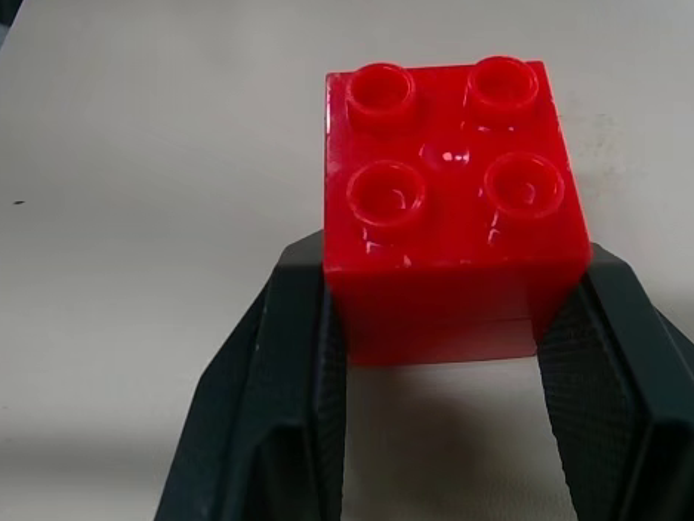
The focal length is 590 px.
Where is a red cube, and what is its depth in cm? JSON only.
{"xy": [456, 240], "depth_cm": 7.0}
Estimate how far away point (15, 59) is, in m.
0.137
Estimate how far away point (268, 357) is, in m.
0.064
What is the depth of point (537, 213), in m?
0.069
